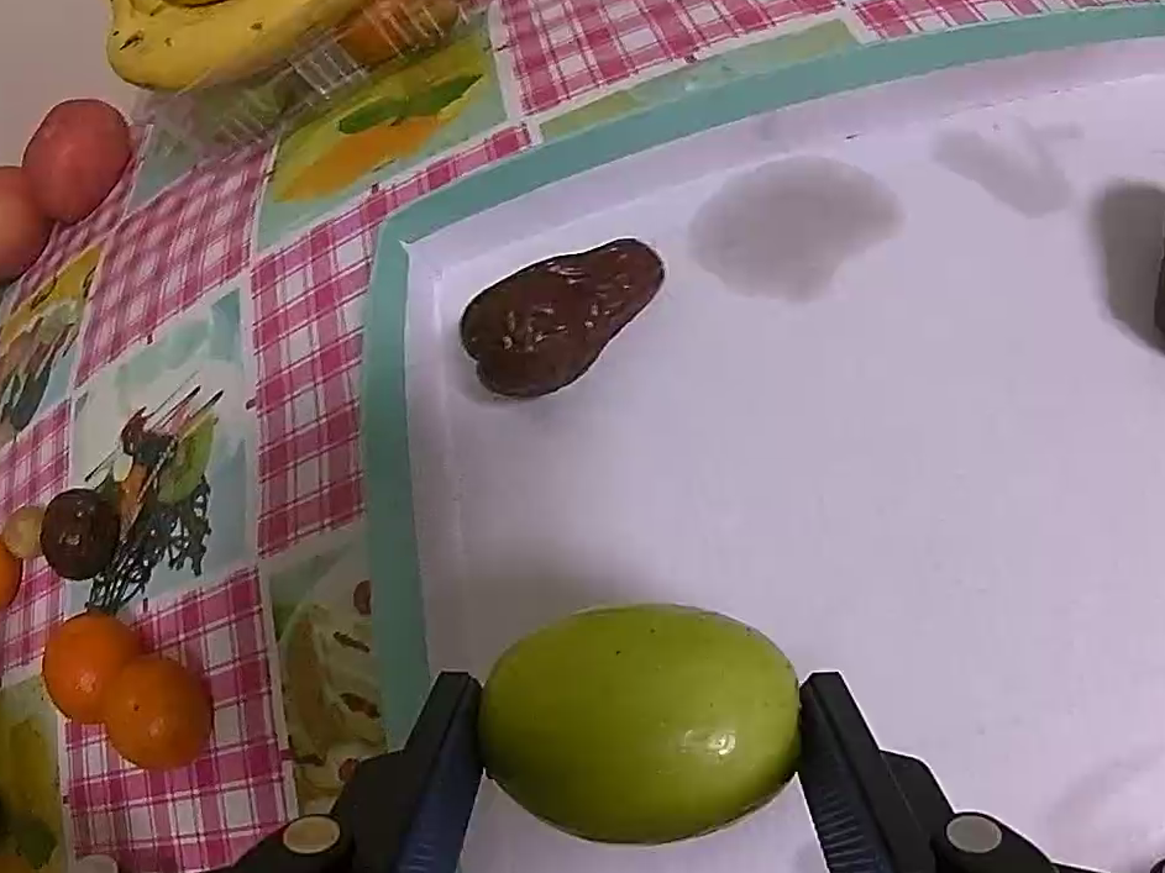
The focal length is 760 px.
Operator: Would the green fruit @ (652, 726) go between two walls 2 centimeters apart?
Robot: no
